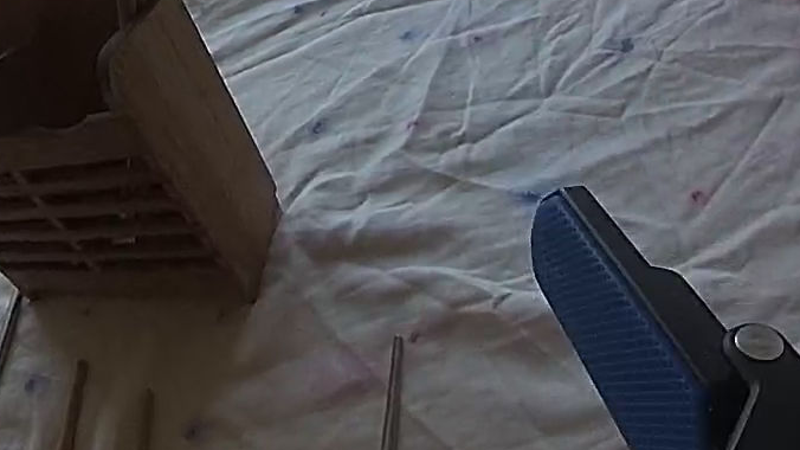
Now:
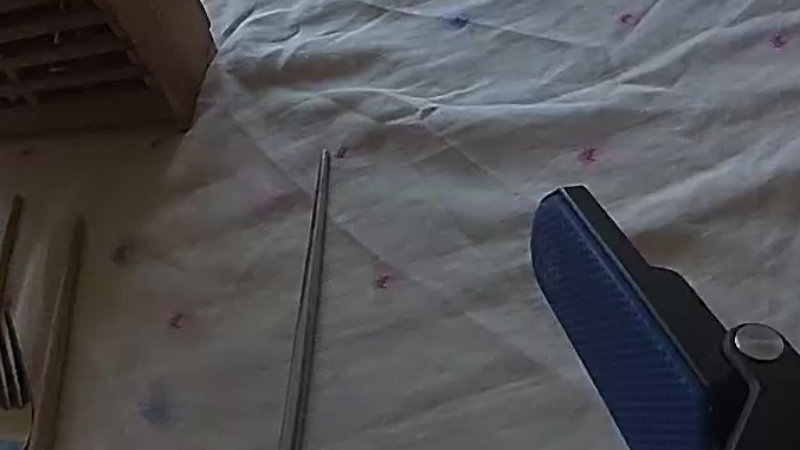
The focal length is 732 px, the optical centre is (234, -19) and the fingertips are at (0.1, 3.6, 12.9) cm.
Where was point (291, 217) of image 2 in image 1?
[364, 403]
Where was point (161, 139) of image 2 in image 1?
[228, 309]
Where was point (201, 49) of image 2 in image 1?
[267, 216]
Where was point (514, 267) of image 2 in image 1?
out of view
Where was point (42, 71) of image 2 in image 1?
[105, 243]
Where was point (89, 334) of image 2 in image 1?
out of view
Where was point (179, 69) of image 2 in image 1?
[247, 244]
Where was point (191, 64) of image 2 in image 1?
[258, 236]
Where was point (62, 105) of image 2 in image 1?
[125, 273]
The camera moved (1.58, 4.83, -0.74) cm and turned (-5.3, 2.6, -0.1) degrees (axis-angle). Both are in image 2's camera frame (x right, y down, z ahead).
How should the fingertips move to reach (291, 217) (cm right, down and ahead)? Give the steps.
In image 1: (364, 403)
Lens distortion: too large to triangulate
Estimated depth ≈ 26.0 cm
Right of the camera ≈ 2.1 cm
Down from the camera ≈ 8.7 cm
Offset = (right, down, depth) - fingertips = (2.1, 8.7, 26.0) - (0.1, 3.6, 12.9) = (2.0, 5.1, 13.1) cm
If I closed now, would that point be between the fingertips? no
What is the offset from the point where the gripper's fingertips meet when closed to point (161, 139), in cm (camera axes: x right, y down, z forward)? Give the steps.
In image 1: (228, 309)
Lens distortion: too large to triangulate
Estimated depth ≈ 32.7 cm
Right of the camera = (x - centre x) × depth / focal length = (161 - 234) × 32.7 / 732 = -3.3 cm
Down from the camera = (y - centre y) × depth / focal length = (139 - (-19)) × 32.7 / 732 = 7.1 cm
Offset = (right, down, depth) - fingertips = (-3.3, 7.1, 32.7) - (0.1, 3.6, 12.9) = (-3.4, 3.5, 19.8) cm
If I closed now, would that point be between the fingertips? no
